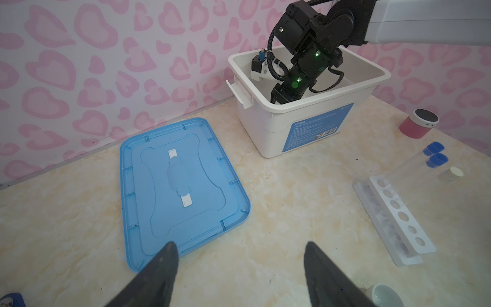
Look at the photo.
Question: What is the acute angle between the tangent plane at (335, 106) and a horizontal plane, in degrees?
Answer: 85

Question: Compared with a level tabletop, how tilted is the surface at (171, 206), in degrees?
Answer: 0

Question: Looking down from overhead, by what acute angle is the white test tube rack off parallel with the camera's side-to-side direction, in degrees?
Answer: 79

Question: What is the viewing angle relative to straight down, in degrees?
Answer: 40

